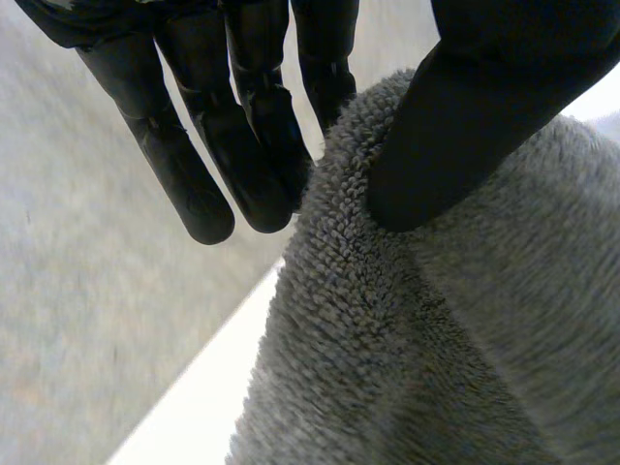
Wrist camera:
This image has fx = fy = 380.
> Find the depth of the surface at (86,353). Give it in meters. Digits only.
0.545
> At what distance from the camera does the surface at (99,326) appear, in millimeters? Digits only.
553
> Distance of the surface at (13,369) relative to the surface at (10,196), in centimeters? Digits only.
23.4
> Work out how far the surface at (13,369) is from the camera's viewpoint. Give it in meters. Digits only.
0.506
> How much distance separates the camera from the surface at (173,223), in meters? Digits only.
0.604
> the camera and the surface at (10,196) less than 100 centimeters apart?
Yes
